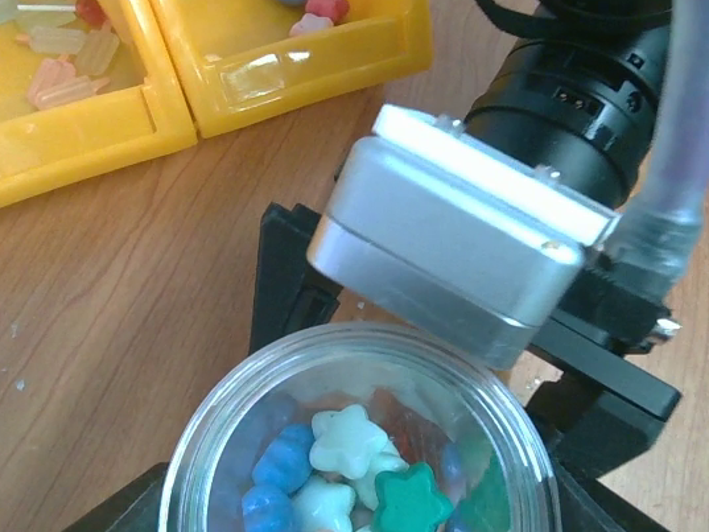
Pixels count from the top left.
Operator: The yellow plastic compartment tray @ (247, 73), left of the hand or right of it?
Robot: left
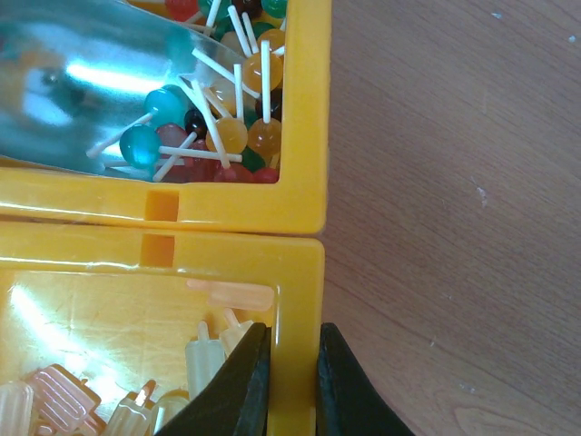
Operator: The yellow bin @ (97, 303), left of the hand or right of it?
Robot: left
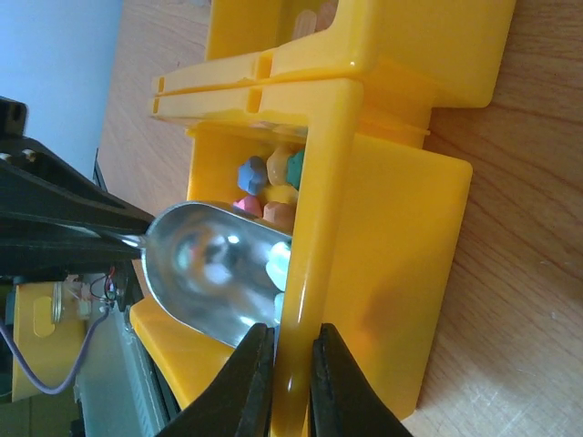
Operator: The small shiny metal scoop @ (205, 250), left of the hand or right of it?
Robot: left
